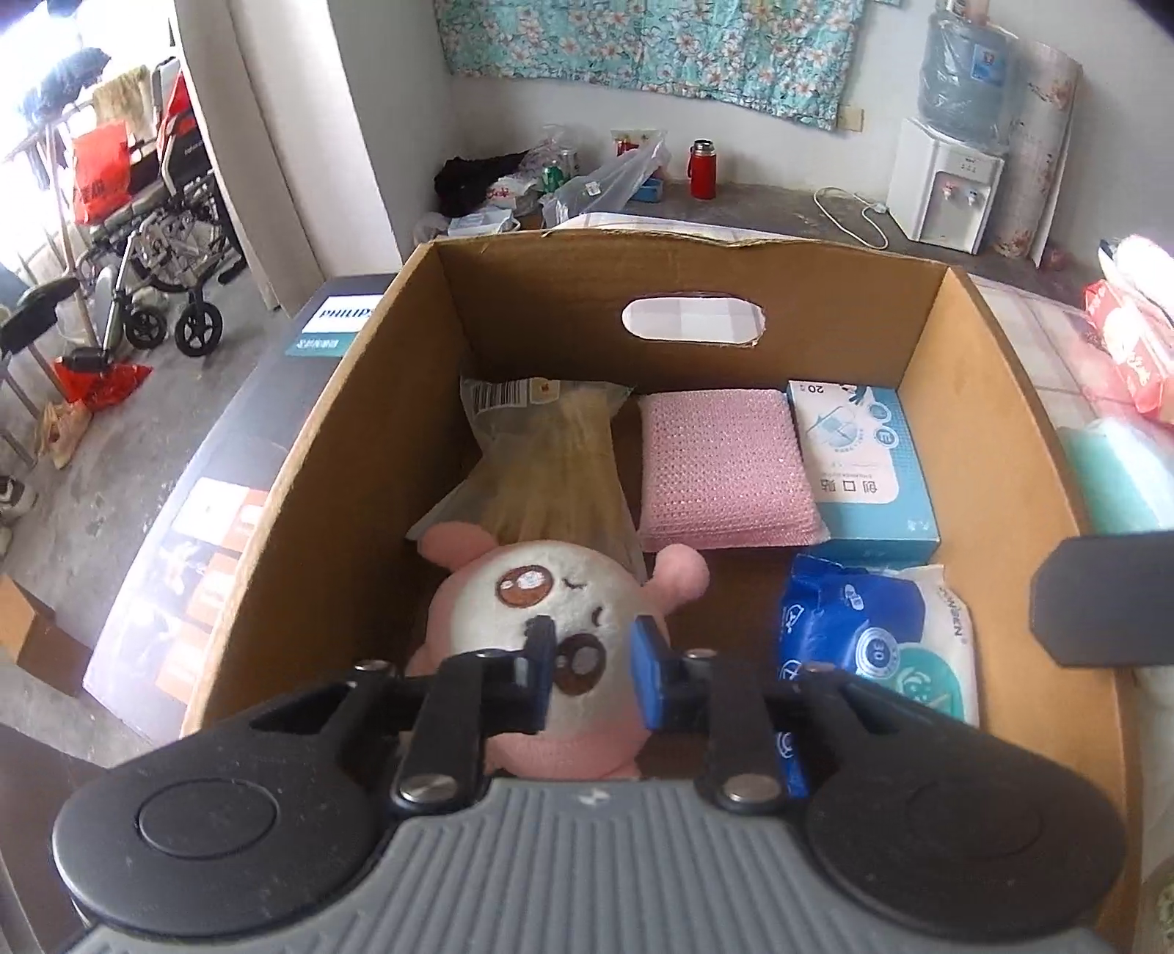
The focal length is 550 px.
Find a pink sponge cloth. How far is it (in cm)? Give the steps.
Position in the image: (723, 465)
Edges: (643, 472), (802, 466)
Size in the image = sqrt((802 - 643)^2 + (472 - 466)^2) = 159 px
True size ≈ 7.9 cm
Depth = focal length * true size / size in the image = 550 * 7.9 / 159 = 27.3 cm
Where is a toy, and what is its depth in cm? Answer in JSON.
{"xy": [499, 588], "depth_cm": 19.6}
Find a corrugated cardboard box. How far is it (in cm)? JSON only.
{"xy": [332, 588], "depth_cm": 19.7}
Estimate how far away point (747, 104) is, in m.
1.280
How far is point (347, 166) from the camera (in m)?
1.075
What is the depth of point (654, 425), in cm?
28.7
